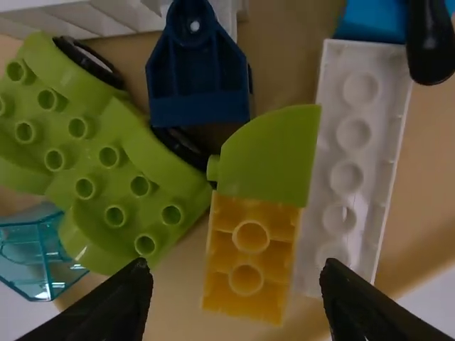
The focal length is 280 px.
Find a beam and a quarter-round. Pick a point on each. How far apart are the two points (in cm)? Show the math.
Beam: pixel (348, 178), depth ≈ 10.5 cm
Quarter-round: pixel (274, 152), depth ≈ 8.7 cm
Difference in the image plane ≈ 3.2 cm
Depth difference = 10.5 − 8.7 = 1.8 cm
Distance = √(difference in the image plane² + depth difference²) = √(3.2² + 1.8²) = 3.7 cm
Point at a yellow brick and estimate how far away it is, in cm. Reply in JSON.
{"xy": [245, 302], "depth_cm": 9.8}
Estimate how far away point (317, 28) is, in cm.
11.3
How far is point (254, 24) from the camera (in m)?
0.12
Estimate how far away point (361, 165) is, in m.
0.10
